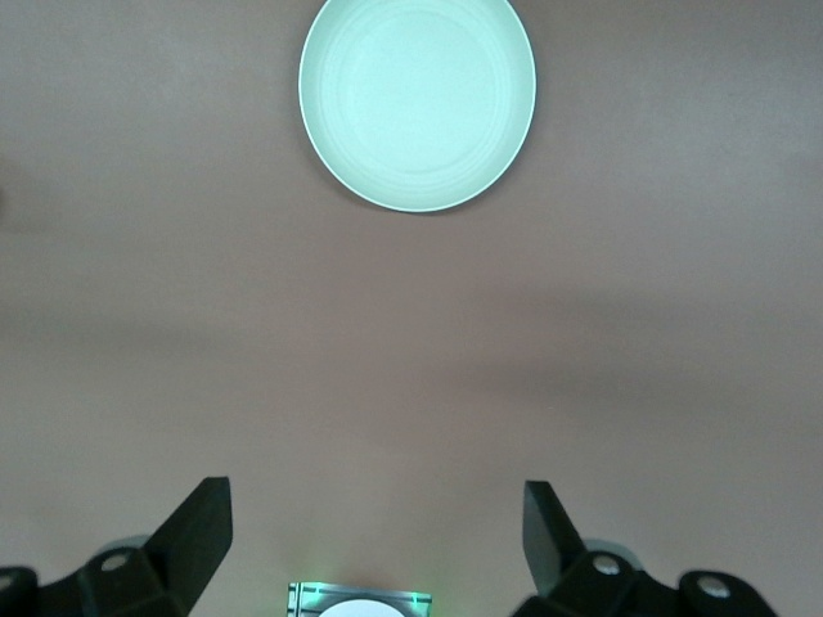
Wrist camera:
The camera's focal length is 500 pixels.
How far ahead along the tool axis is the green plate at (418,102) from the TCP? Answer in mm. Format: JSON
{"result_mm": 357}
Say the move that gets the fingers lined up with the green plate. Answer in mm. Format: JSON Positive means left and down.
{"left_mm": -18, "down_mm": -227}
